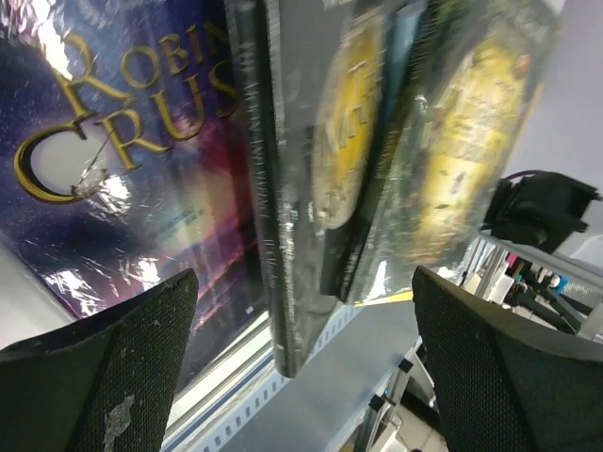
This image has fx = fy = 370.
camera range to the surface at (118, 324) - 9.0 cm
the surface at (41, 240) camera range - 11.4 cm
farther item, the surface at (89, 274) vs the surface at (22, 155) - the surface at (89, 274)
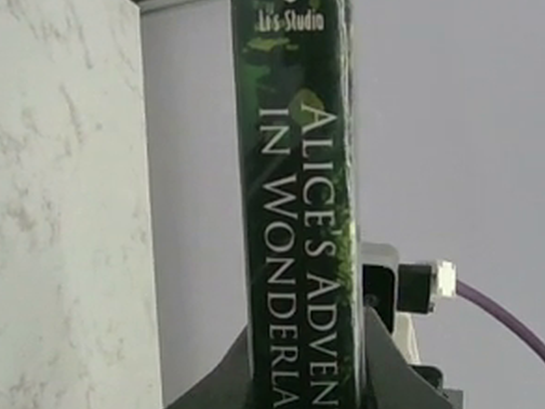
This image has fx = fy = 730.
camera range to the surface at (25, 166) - 73.2 cm
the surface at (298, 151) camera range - 8.7 cm
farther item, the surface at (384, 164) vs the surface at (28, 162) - the surface at (384, 164)
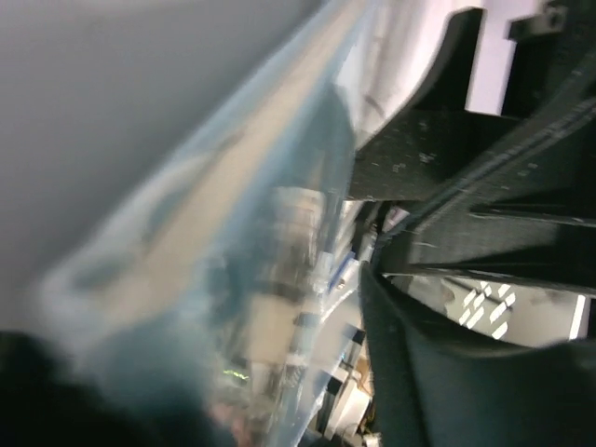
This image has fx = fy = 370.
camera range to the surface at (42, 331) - 7.4 cm
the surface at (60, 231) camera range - 6.8 cm
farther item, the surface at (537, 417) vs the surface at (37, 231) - the surface at (37, 231)
